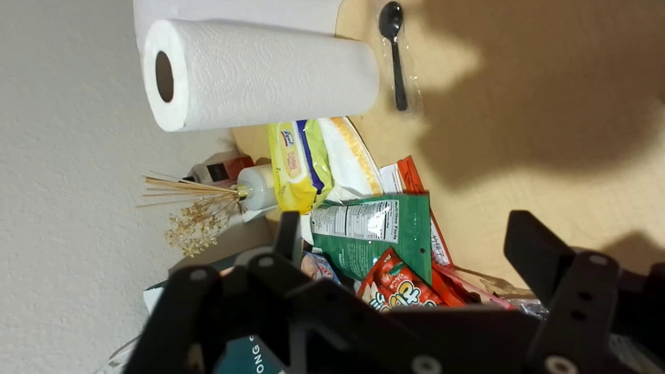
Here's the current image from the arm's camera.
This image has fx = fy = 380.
Measured across, the paper towel roll located at 234,74 comes to 10.2 cm.
The physical length of the paper towel roll located at 234,74 comes to roughly 28.4 cm.
The yellow Lysol pack located at 301,168 is at a depth of 59.5 cm.
